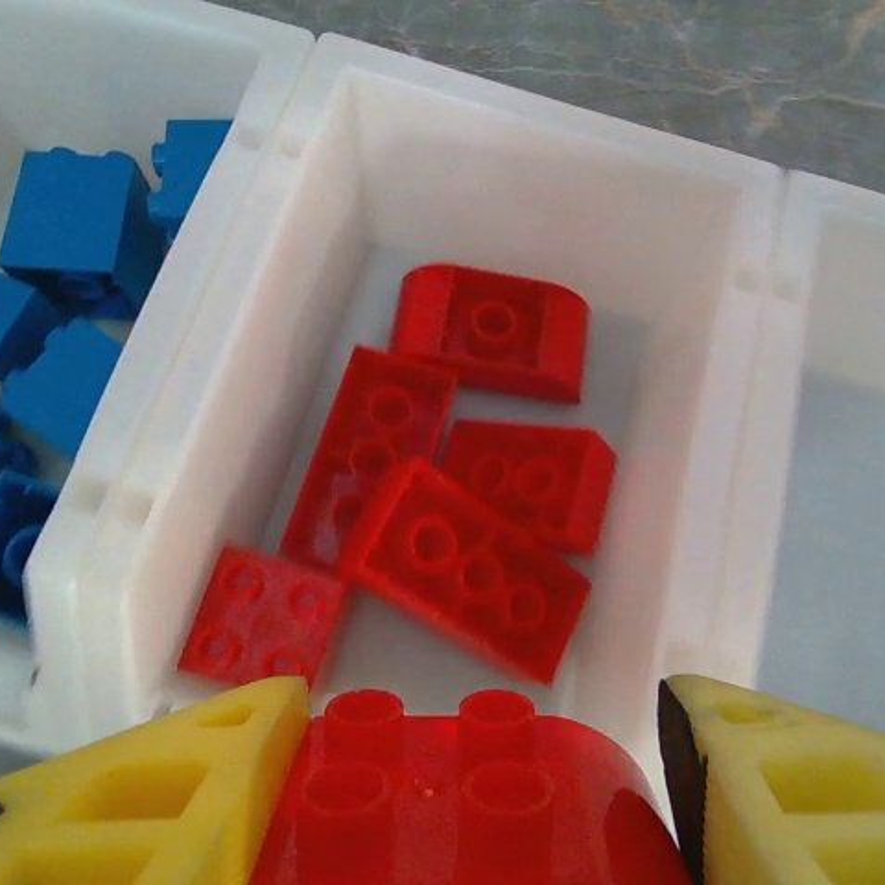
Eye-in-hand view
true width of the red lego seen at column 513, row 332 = 0.035 meters
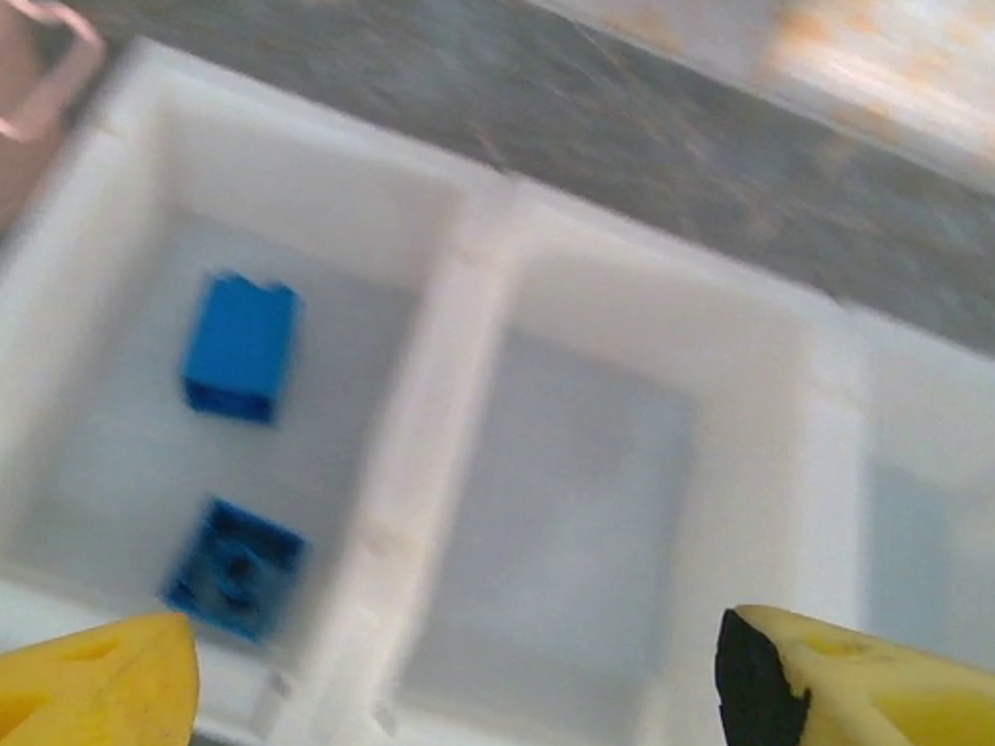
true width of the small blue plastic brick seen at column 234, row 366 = 0.032 meters
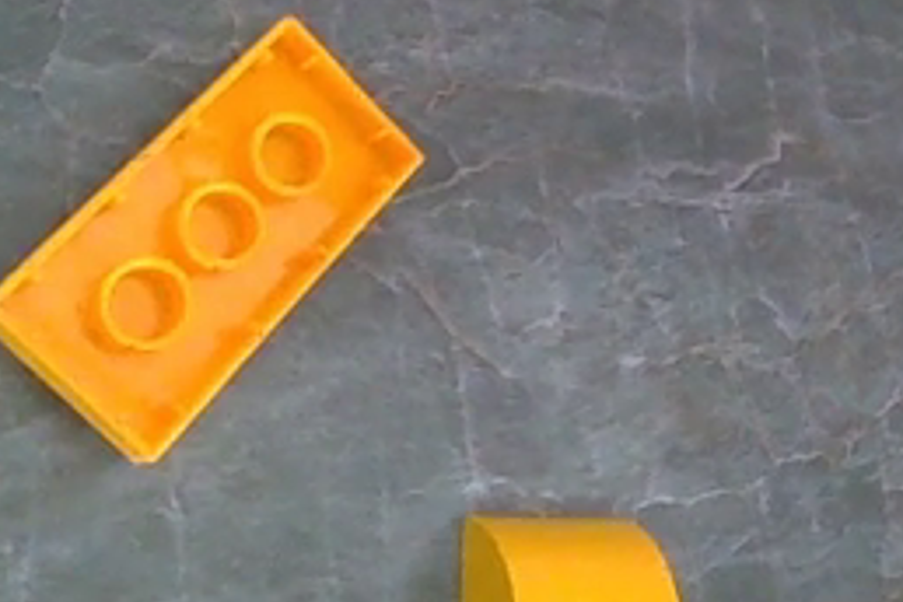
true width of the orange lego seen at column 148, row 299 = 0.031 meters
